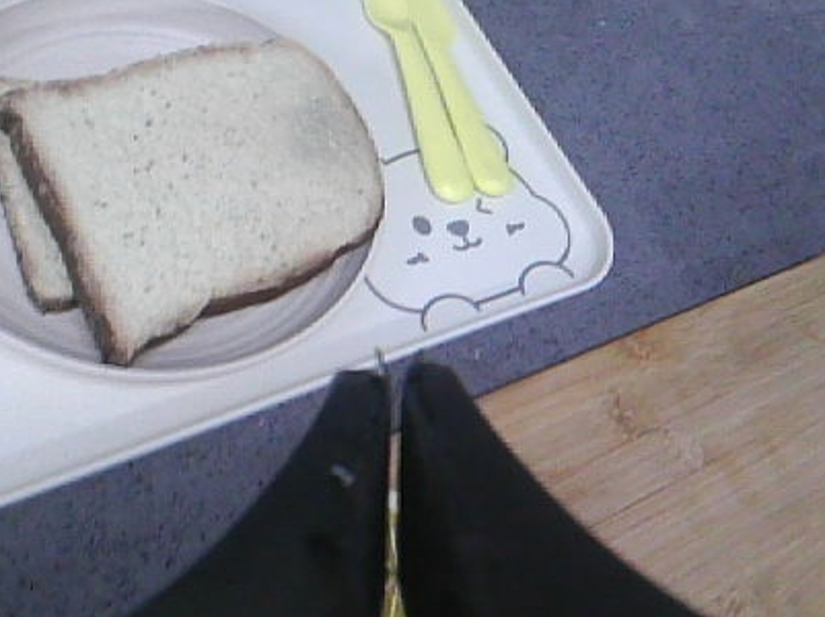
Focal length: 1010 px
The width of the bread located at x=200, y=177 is 134 mm.
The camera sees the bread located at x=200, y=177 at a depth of 384 mm.
